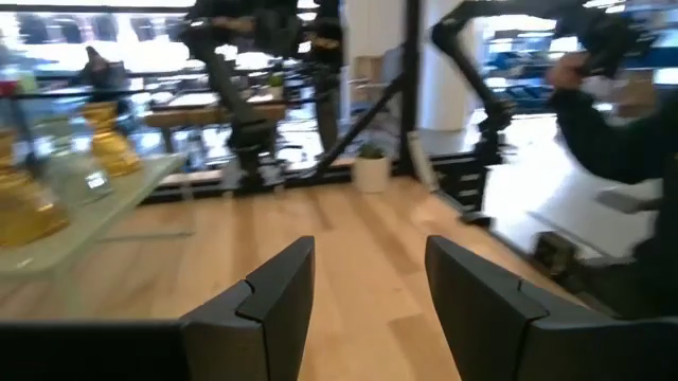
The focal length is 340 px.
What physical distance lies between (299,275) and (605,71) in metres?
0.693

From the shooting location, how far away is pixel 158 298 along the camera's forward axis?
44.0 cm

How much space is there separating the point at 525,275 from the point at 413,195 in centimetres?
30.8

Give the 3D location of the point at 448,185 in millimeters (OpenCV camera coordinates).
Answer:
(280, -22, 897)

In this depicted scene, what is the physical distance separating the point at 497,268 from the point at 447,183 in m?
0.849

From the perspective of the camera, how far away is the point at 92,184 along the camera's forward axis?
1.253 feet

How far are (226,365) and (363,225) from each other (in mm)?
574

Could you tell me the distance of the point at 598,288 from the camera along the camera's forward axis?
410 mm

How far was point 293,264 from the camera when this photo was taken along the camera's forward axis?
8.4cm

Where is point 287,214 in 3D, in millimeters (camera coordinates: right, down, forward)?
(-103, 39, 661)

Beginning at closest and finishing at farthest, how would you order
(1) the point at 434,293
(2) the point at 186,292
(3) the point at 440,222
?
1. (1) the point at 434,293
2. (2) the point at 186,292
3. (3) the point at 440,222

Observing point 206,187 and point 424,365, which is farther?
point 206,187

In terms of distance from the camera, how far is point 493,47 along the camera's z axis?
13.086ft

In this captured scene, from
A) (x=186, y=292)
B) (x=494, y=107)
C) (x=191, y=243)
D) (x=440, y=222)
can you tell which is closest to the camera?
(x=186, y=292)

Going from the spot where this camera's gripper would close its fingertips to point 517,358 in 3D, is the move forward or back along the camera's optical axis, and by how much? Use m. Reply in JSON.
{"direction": "back", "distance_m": 0.049}

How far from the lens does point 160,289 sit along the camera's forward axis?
45.5 centimetres

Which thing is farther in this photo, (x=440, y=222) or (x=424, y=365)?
(x=440, y=222)

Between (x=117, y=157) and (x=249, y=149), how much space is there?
30.1cm

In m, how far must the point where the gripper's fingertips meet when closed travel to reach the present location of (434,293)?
0.022

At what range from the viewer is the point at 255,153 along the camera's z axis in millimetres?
746

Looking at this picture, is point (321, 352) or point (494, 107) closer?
point (321, 352)

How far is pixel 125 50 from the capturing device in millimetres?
2572

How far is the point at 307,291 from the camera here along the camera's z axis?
9.2 cm

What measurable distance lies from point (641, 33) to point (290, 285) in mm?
675

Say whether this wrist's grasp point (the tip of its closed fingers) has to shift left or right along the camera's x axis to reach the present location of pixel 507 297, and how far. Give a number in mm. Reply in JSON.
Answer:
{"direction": "right", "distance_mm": 22}

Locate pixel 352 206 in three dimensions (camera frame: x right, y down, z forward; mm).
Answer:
(22, 25, 687)

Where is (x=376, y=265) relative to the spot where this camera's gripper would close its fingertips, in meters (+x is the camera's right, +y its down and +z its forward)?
(0.041, 0.085, 0.393)
